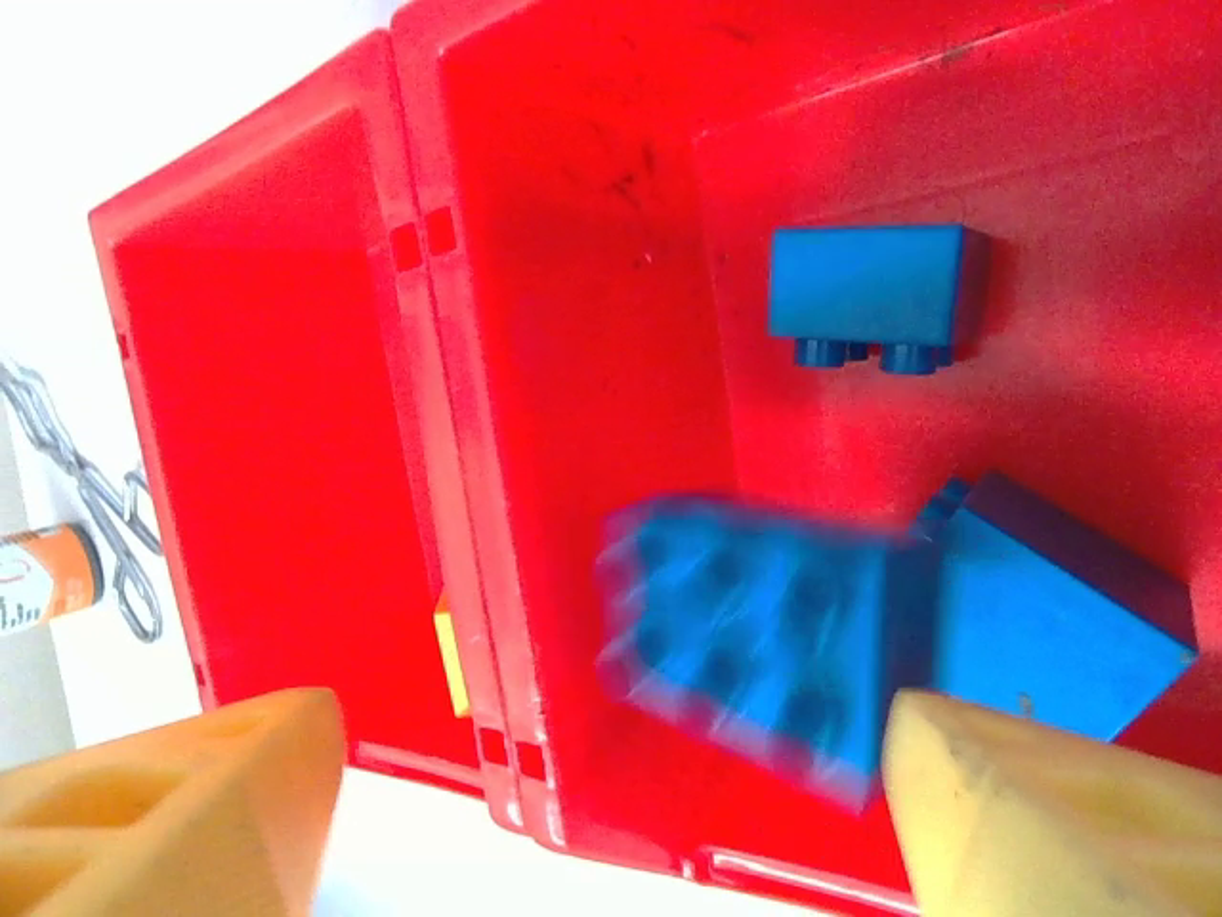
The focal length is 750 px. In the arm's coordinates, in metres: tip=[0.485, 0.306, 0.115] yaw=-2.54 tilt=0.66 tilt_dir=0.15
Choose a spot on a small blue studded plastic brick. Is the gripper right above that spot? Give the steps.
Small blue studded plastic brick: pixel (898, 287)
Where the gripper would land: (847, 546)
Gap right in the picture ~ 0.013 m
Gap up in the picture ~ 0.056 m
Picture right, in the arm's axes = (cos(yaw), sin(yaw)) = (cos(-2.54), sin(-2.54)) = (-0.824, -0.566)
Picture up, in the arm's axes = (-sin(yaw), cos(yaw)) = (0.566, -0.824)
Move = gap right * picture right + gap up * picture up = 0.013 * (-0.824, -0.566) + 0.056 * (0.566, -0.824) = (0.021, -0.054) m
Goal = tip + move = (0.485, 0.306) + (0.021, -0.054) = (0.506, 0.252) m
Length of the move = sqrt(0.021**2 + (-0.054)**2) = 0.058 m
Lined up (within 0.02 m)? 0.058 >= 0.02, so no
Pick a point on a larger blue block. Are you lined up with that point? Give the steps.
Larger blue block: pixel (1062, 631)
Where the gripper would land: (847, 546)
Gap right in the picture ~ 0.043 m
Gap up in the picture ~ 0.001 m
Picture right, in the arm's axes = (cos(yaw), sin(yaw)) = (cos(-2.54), sin(-2.54)) = (-0.824, -0.566)
Picture up, in the arm's axes = (-sin(yaw), cos(yaw)) = (0.566, -0.824)
Move = gap right * picture right + gap up * picture up = 0.043 * (-0.824, -0.566) + 0.001 * (0.566, -0.824) = (-0.035, -0.025) m
Goal = tip + move = (0.485, 0.306) + (-0.035, -0.025) = (0.450, 0.281) m
Length of the move = sqrt((-0.035)**2 + (-0.025)**2) = 0.043 m
Lined up (within 0.02 m)? 0.043 >= 0.02, so no
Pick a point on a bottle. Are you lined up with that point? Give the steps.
Bottle: pixel (48, 564)
Where the gripper would land: (847, 546)
Gap right in the picture ~ -0.430 m
Gap up in the picture ~ -0.086 m
Picture right, in the arm's axes = (cos(yaw), sin(yaw)) = (cos(-2.54), sin(-2.54)) = (-0.824, -0.566)
Picture up, in the arm's axes = (-sin(yaw), cos(yaw)) = (0.566, -0.824)
Move = gap right * picture right + gap up * picture up = -0.430 * (-0.824, -0.566) + (-0.086) * (0.566, -0.824) = (0.306, 0.314) m
Goal = tip + move = (0.485, 0.306) + (0.306, 0.314) = (0.791, 0.620) m
Length of the move = sqrt(0.306**2 + 0.314**2) = 0.438 m
Lined up (within 0.02 m)? 0.438 >= 0.02, so no
